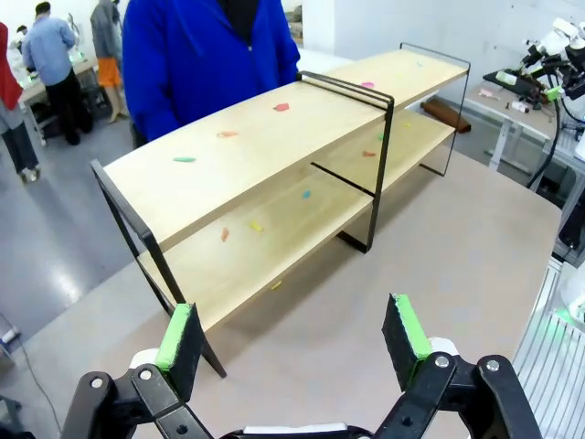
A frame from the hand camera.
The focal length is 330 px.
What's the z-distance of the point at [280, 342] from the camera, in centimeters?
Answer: 58.0 cm.
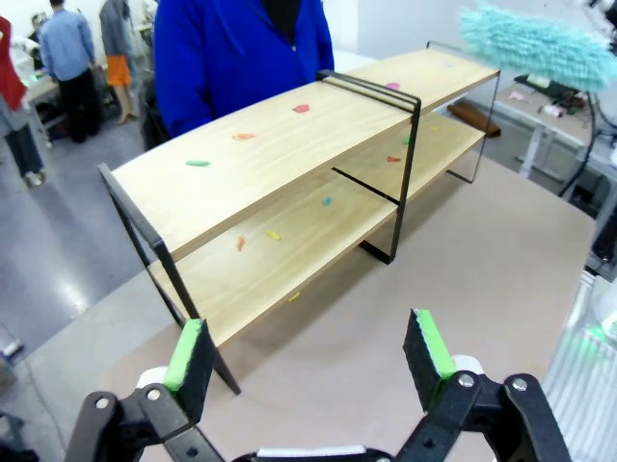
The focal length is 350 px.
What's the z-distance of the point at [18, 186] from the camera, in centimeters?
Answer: 247.4 cm.
